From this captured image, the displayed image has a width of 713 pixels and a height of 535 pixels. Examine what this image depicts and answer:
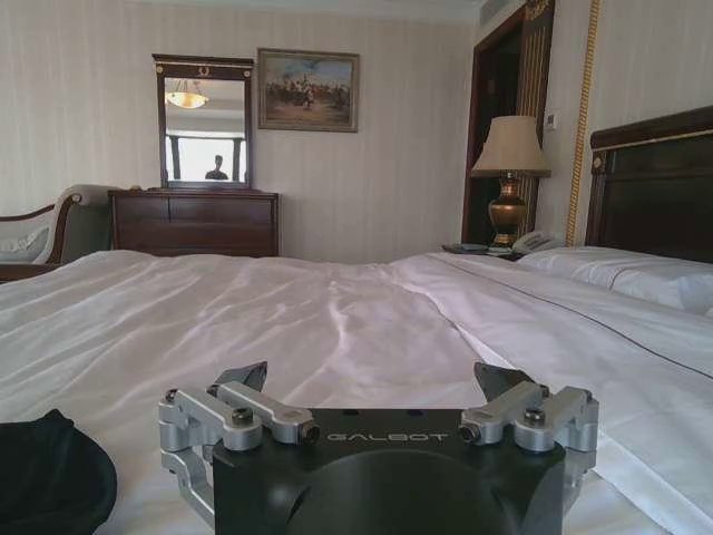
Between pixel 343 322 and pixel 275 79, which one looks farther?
pixel 275 79

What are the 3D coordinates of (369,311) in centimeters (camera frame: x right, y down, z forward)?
(4.0, 8.6, 94.0)

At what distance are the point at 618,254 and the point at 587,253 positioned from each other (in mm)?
99

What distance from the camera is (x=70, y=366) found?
60.0 cm

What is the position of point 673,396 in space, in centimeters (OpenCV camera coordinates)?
(32.3, 12.5, 43.2)

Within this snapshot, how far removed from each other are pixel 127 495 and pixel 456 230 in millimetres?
3524

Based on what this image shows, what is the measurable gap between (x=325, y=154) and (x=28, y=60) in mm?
2208

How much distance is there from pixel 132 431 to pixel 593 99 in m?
2.28

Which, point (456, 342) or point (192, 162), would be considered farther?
point (192, 162)

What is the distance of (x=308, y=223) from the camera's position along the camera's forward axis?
3.51 m

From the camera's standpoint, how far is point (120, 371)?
1.941 ft

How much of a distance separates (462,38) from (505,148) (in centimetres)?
167.3

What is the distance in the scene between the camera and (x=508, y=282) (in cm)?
102.6

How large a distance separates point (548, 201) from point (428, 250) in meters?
1.39

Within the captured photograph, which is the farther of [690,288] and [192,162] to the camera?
[192,162]

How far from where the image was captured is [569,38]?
2.18 metres

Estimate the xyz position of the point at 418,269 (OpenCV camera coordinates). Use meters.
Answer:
(0.202, -0.007, 1.309)

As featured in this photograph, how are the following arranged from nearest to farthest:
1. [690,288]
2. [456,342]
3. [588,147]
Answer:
1. [456,342]
2. [690,288]
3. [588,147]

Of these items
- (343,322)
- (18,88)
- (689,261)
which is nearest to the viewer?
(343,322)

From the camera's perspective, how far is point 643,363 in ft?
1.69

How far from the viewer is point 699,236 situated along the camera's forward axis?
1.43 m

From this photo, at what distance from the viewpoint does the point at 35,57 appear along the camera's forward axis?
307.2 cm

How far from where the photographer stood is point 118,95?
10.428ft
